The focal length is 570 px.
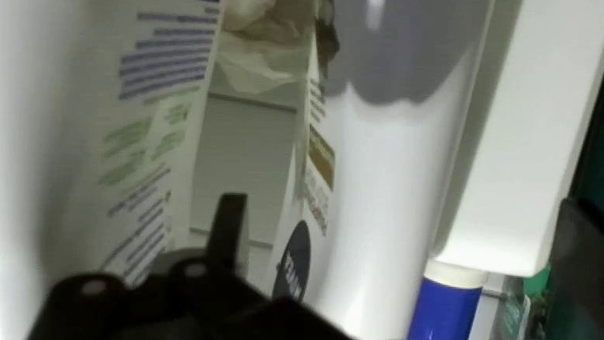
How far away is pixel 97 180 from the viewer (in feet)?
0.39

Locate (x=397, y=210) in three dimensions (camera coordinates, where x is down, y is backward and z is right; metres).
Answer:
(0.011, -0.154, 0.026)

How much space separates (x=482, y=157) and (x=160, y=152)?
0.10 meters

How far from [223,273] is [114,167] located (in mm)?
37

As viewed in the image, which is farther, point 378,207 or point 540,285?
point 540,285

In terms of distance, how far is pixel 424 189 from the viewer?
153 millimetres

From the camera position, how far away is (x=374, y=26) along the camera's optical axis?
0.464ft

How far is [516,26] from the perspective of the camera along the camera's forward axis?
0.562 feet

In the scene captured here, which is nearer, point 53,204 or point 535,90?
point 53,204

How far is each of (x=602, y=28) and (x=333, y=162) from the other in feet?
0.30

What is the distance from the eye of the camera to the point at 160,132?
153mm

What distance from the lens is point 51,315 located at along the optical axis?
99mm

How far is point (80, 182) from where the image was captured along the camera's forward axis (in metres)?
0.11

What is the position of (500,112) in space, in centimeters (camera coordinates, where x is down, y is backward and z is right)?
(-1.8, -17.9, 6.2)

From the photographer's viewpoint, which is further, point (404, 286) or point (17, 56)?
point (404, 286)

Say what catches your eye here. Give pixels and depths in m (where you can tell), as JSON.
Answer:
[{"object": "dark oval label", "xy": [294, 261]}, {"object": "blue cap", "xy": [444, 311], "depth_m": 0.222}]

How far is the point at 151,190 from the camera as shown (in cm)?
15.7

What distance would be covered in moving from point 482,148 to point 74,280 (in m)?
0.13
